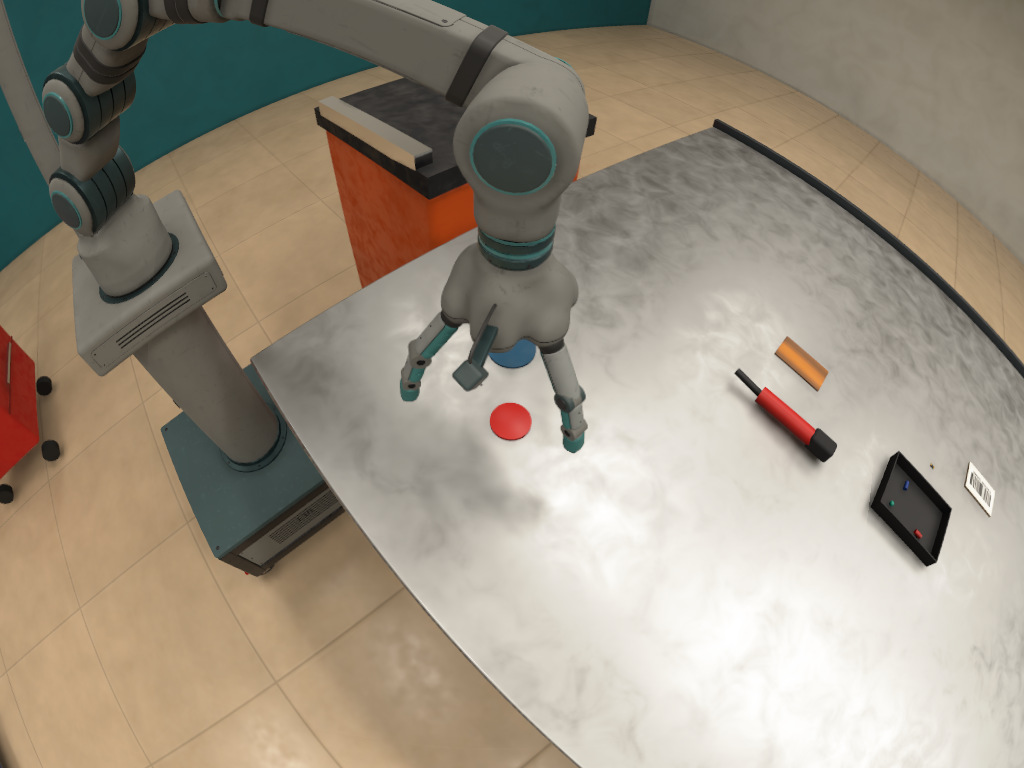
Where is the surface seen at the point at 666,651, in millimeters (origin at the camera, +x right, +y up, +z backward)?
(175, -303, -445)

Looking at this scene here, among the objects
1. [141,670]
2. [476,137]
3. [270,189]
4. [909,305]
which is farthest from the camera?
[270,189]

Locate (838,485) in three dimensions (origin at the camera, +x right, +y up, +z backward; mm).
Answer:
(489, -152, -564)

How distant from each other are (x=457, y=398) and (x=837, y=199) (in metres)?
1.204

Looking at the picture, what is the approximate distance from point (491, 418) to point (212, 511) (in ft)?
2.839

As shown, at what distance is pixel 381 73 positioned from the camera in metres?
3.251

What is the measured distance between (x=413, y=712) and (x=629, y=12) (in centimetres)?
722.0

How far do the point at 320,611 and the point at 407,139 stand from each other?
1216 mm

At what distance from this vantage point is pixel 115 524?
1171 mm

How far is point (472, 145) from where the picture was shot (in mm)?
250

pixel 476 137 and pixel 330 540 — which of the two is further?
pixel 330 540

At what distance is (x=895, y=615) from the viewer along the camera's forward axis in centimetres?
44.9

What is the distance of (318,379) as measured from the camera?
24.32 inches

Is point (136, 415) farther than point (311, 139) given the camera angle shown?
No

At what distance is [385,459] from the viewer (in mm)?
560

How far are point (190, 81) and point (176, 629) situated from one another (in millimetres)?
3518

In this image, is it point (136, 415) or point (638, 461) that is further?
point (136, 415)

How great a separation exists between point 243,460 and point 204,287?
55.4cm

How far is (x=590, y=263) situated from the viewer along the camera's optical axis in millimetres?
776

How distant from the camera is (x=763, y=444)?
598 mm

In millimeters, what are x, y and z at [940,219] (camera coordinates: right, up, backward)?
(4086, 1568, -2878)

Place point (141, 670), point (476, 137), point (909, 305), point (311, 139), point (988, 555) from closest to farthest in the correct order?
point (476, 137)
point (988, 555)
point (909, 305)
point (141, 670)
point (311, 139)

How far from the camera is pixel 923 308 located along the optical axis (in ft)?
2.690
